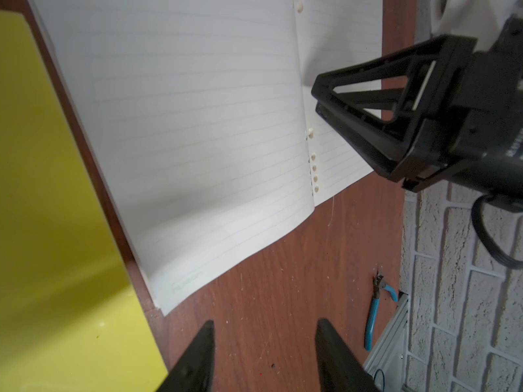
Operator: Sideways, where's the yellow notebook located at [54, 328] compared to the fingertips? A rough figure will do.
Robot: Just about 9 centimeters left.
